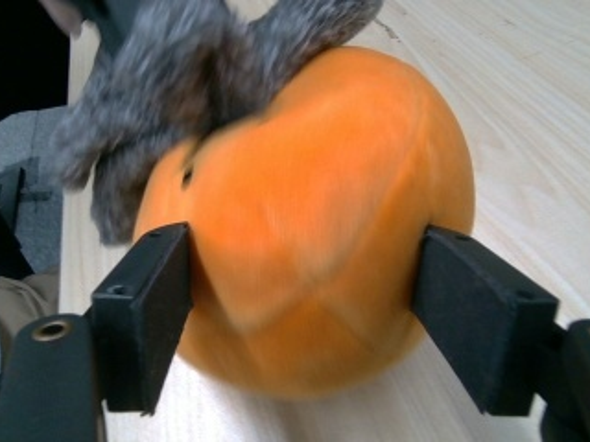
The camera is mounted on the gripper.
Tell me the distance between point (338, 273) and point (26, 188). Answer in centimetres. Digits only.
145
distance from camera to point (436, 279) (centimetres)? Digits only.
9
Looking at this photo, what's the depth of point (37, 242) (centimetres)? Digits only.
109
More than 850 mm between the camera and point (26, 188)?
yes
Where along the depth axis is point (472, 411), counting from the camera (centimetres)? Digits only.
15
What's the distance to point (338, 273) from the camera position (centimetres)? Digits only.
9
